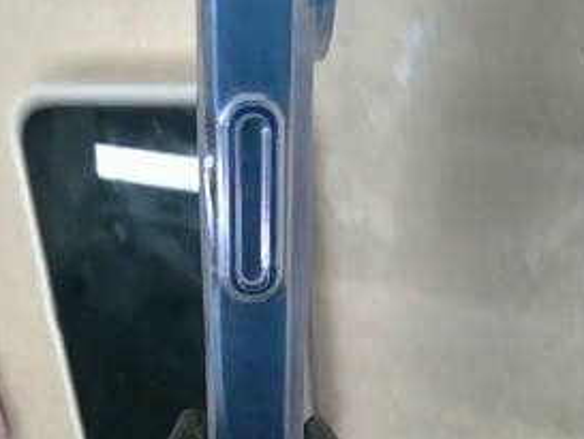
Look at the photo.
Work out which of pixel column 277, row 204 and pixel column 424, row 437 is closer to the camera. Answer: pixel column 277, row 204
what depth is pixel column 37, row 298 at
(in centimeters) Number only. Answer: 27.7
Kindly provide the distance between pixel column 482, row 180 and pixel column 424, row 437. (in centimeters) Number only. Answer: 7.2
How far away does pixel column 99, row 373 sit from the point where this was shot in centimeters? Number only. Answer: 26.2
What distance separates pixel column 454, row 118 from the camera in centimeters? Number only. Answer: 20.6
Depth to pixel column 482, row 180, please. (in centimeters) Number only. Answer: 20.9
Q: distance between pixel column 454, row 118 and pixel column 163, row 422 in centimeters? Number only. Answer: 11.9
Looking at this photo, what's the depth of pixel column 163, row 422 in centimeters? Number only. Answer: 25.9
